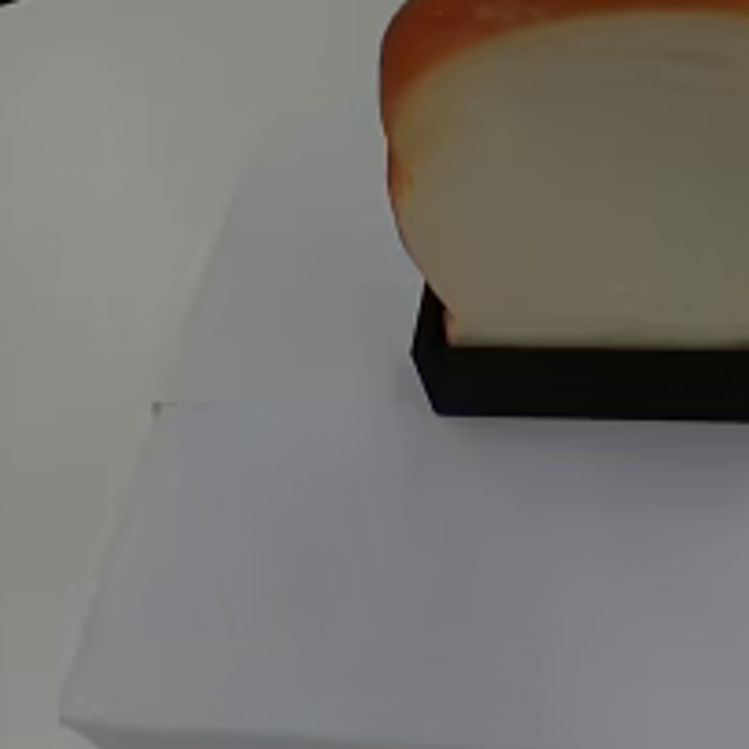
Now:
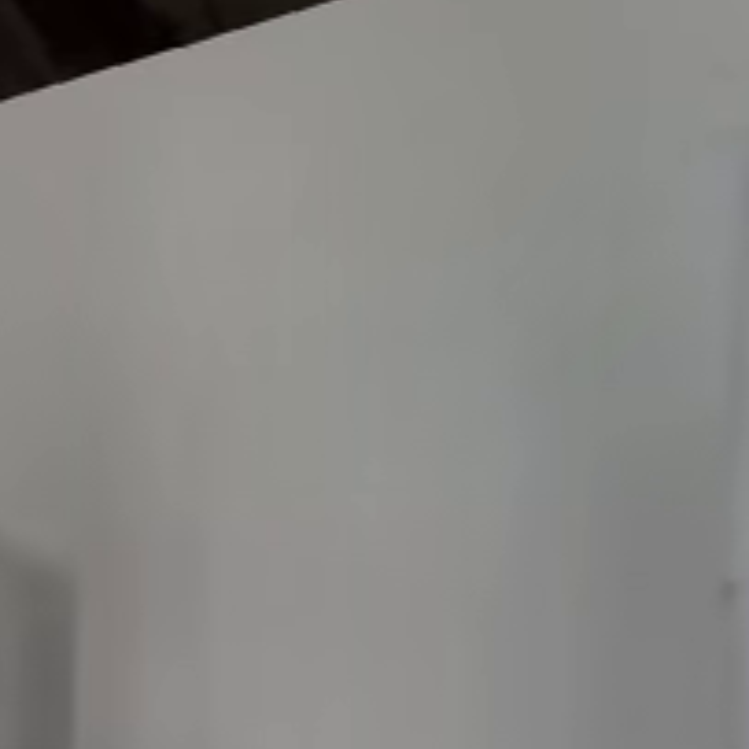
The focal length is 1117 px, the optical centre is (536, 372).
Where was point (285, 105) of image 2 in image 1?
[17, 68]
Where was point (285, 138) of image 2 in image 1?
[14, 96]
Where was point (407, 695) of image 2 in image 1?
[67, 520]
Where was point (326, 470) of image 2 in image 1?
[22, 362]
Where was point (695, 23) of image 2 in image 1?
[353, 6]
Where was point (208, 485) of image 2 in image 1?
out of view
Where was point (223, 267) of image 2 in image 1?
out of view
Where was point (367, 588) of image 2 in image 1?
[45, 447]
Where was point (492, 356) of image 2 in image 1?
[160, 273]
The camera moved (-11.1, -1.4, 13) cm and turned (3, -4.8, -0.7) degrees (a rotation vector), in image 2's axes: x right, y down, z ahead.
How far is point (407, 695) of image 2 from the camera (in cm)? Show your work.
In image 1: (67, 520)
Lens distortion: small
Corrected for the turn = (67, 520) rotated by (-3, 4.8, 0.7) degrees = (168, 569)
Parallax in x = 168 - 407 = -239 px
Pixels from centre = 168 - 536 = -368 px
Depth = (focal length * move right - pixels from centre * move ahead) / parallax = (1117 * (-11.1) - (-368) * 13) / (-239) = (-12398.7 - (-4784)) / (-239) = -7614.7 / (-239) = 31.9 cm
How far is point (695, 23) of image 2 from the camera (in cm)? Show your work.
In image 1: (353, 6)
Lens distortion: small
Corrected for the turn = (353, 6) rotated by (-3, 4.8, 0.7) degrees = (454, 71)
Parallax in x = 454 - 695 = -241 px
Pixels from centre = 454 - 536 = -82 px
Depth = (focal length * move right - pixels from centre * move ahead) / parallax = (1117 * (-11.1) - (-82) * 13) / (-241) = (-12398.7 - (-1066)) / (-241) = -11332.7 / (-241) = 47.0 cm
